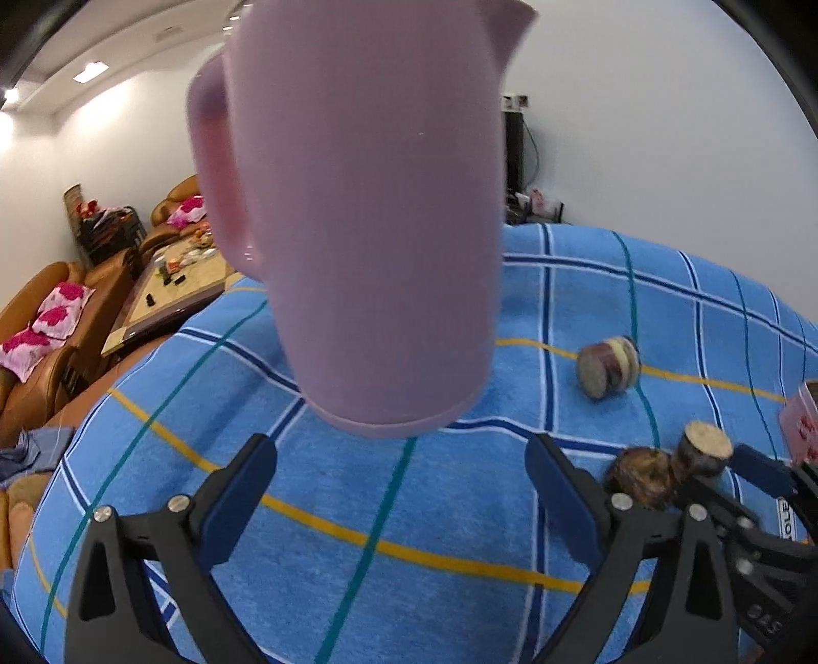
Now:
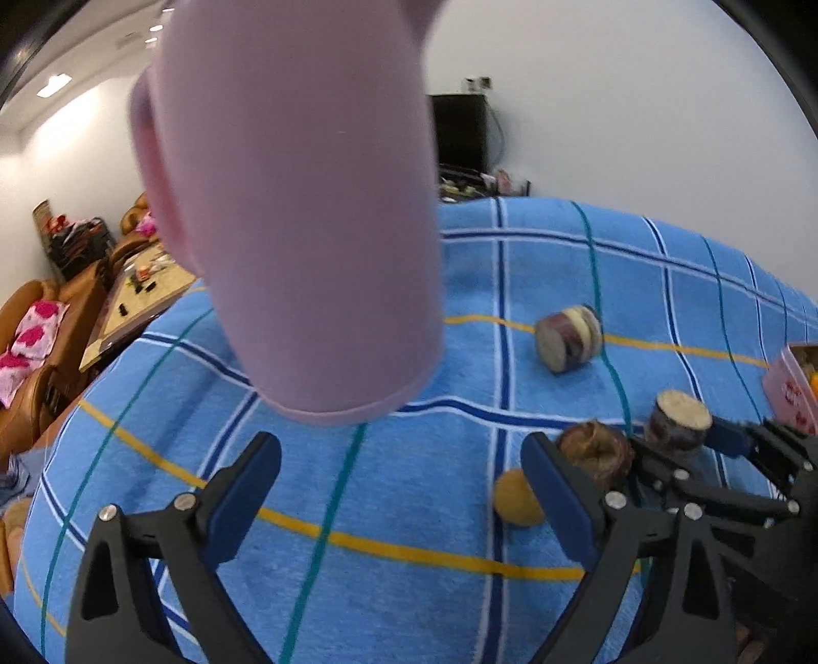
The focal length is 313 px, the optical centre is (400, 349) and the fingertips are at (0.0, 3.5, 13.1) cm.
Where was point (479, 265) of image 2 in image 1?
[526, 290]
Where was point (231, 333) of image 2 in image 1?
[284, 335]
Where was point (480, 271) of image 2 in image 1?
[527, 296]
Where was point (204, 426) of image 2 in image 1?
[247, 428]
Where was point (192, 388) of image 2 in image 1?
[236, 389]
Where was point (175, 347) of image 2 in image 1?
[219, 345]
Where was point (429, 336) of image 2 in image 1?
[483, 355]
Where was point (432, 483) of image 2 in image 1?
[480, 498]
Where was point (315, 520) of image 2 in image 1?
[363, 529]
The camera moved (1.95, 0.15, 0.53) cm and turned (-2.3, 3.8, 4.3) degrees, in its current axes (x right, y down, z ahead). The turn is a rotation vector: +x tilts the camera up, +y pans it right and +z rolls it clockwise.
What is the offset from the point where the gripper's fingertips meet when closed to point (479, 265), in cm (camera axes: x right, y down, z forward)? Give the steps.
Same point in image 1: (526, 290)
Lens distortion: too large to triangulate
Estimated depth ≈ 23.3 cm
Right of the camera ≈ 6.2 cm
Down from the camera ≈ -6.6 cm
Offset = (right, down, depth) - fingertips = (6.2, -6.6, 23.3) - (0.0, 3.5, 13.1) = (6.2, -10.1, 10.2) cm
Would closing now pinch that exact spot? no
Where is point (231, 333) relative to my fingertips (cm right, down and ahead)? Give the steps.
Same point in image 1: (284, 335)
Lens distortion: too large to triangulate
Estimated depth ≈ 14.0 cm
Right of the camera ≈ -8.4 cm
Down from the camera ≈ -0.8 cm
Offset = (right, down, depth) - fingertips = (-8.4, -0.8, 14.0) - (0.0, 3.5, 13.1) = (-8.4, -4.3, 0.9) cm
Would closing now pinch that exact spot? no
